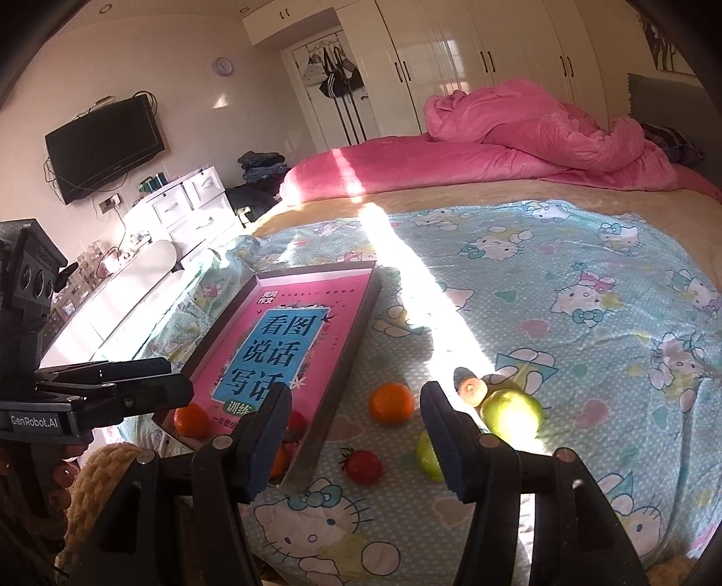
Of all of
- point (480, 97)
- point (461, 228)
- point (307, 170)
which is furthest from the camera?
point (307, 170)

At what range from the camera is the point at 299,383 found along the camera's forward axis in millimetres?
288

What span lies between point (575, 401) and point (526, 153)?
69.6 cm

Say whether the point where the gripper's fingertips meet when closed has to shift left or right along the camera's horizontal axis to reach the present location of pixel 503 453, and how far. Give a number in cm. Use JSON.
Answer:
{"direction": "right", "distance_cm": 4.1}

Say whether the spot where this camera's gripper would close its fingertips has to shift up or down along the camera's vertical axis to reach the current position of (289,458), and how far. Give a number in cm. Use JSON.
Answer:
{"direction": "down", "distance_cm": 8.4}

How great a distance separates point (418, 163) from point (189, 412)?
79.7 centimetres

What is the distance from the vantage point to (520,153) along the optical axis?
56.8 centimetres

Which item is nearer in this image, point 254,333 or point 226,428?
point 226,428

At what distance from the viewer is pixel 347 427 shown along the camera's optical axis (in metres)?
0.242

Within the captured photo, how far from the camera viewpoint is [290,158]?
8.698 feet

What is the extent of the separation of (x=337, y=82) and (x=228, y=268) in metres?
3.124

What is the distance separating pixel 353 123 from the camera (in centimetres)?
276.1

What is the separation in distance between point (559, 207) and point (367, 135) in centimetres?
315.5

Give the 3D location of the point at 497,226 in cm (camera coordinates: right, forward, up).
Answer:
(24.9, 43.3, 16.1)

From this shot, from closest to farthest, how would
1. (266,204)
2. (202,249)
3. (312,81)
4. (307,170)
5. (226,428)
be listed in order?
(226,428), (307,170), (202,249), (266,204), (312,81)

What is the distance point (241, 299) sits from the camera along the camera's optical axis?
430 millimetres

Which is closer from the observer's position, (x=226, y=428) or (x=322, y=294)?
(x=226, y=428)

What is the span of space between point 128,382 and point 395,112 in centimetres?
282.6

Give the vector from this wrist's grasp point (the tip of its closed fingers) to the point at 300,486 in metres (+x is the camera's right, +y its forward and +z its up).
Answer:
(-0.049, 0.067, -0.105)

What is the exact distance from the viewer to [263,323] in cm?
39.0

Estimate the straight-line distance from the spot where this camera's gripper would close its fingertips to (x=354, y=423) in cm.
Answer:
13.1

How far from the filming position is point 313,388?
27.8 centimetres

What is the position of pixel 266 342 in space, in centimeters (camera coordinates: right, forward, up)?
(-12.2, 35.5, -3.6)

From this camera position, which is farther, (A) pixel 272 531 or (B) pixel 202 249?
(B) pixel 202 249

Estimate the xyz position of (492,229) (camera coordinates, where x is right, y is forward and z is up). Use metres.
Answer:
(0.235, 0.429, 0.152)

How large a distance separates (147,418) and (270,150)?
2.765m

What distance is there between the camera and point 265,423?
0.086m
